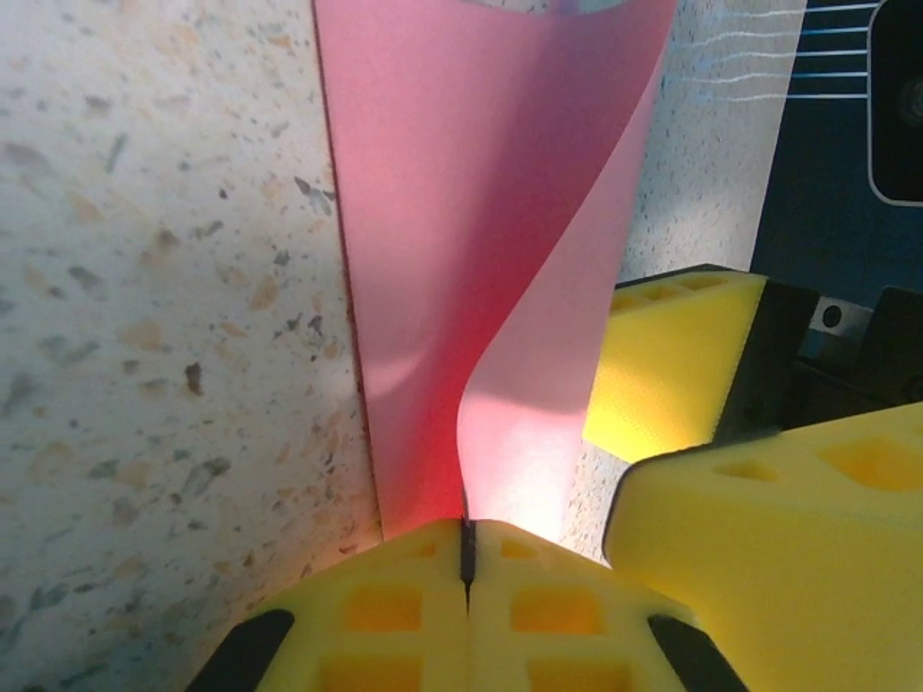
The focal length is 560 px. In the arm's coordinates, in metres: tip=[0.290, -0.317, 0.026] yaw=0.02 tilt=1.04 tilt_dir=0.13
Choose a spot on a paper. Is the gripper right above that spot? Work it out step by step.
Paper: at (476, 216)
Spot straight below the gripper: (405, 524)
Offset right in the image ≈ 0.020 m
Offset up in the image ≈ 0.052 m
Image right, in the arm's axes = (cos(yaw), sin(yaw)) = (cos(0.02), sin(0.02)) = (1.000, 0.020)
Image up, in the arm's axes = (-sin(yaw), cos(yaw)) = (-0.020, 1.000)
Move = offset right * image right + offset up * image up = 0.020 * (1.000, 0.020) + 0.052 * (-0.020, 1.000) = (0.019, 0.052) m
Target = tip + move = (0.290, -0.317) + (0.019, 0.052) = (0.309, -0.265) m
Length of the move = sqrt(0.019^2 + 0.052^2) = 0.055 m
Lined up (within 0.02 m)? 0.055 >= 0.02, so no
